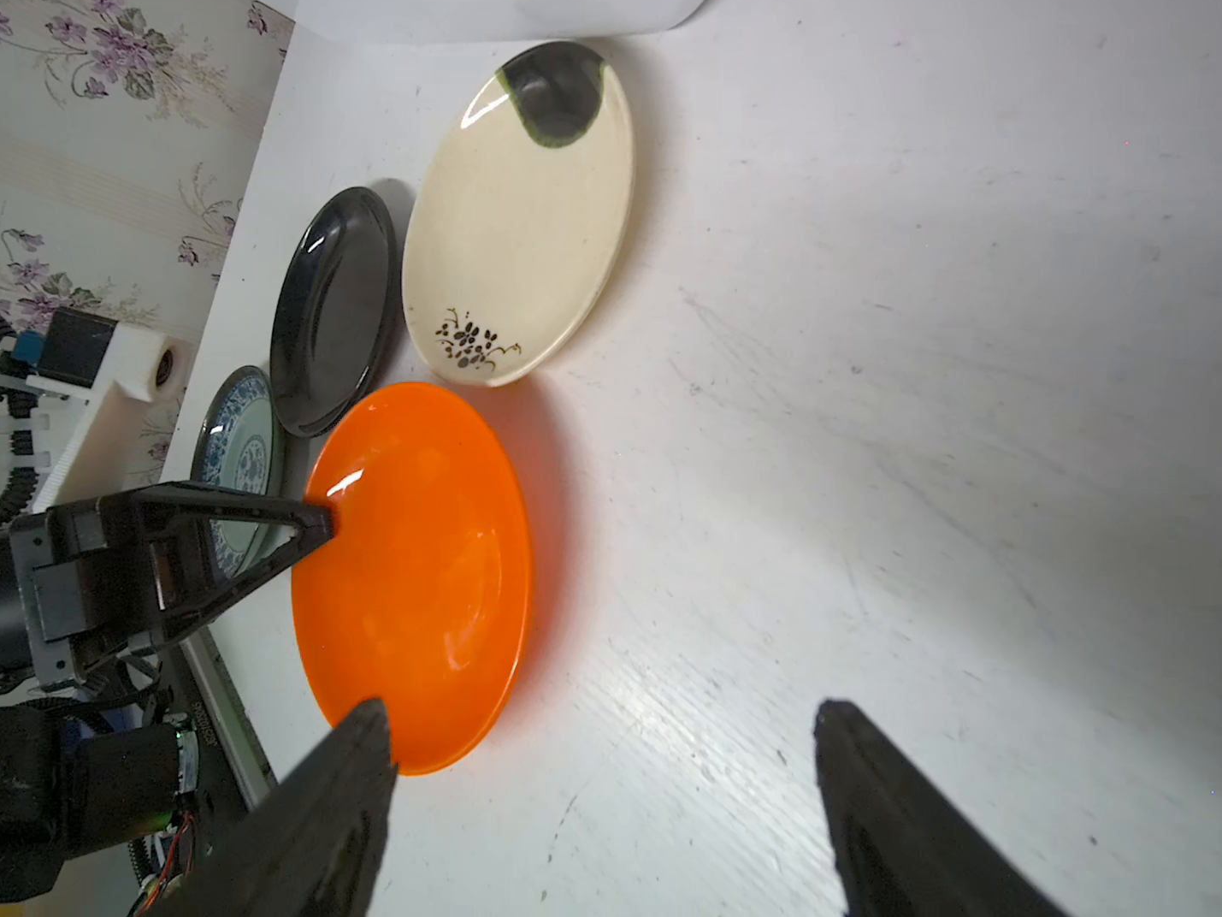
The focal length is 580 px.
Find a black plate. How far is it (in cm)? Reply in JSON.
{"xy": [335, 310], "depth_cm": 37.7}
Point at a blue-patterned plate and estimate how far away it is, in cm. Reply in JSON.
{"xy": [241, 442], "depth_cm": 44.3}
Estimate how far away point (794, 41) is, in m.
0.202
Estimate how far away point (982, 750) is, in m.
0.138
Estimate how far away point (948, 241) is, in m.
0.161
